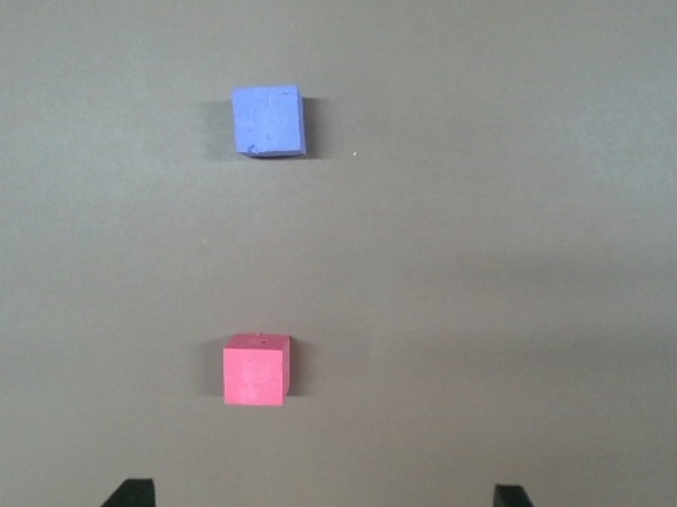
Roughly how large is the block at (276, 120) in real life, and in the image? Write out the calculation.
Actual size ≈ 6.4 cm
Edges: (233, 123), (303, 119)
Size in the image = sqrt((303 - 233)^2 + (123 - 119)^2) = 70 px
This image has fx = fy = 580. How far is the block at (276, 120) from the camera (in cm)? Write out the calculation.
Distance from the camera = focal length * actual size / size in the image = 580 * 6.4 / 70 = 53.0 cm
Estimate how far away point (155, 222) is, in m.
0.61
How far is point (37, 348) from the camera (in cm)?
62.9
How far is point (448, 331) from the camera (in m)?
0.63
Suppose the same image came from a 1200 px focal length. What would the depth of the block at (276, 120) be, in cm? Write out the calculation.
Distance from the camera = focal length * actual size / size in the image = 1200 * 6.4 / 70 = 109.7 cm
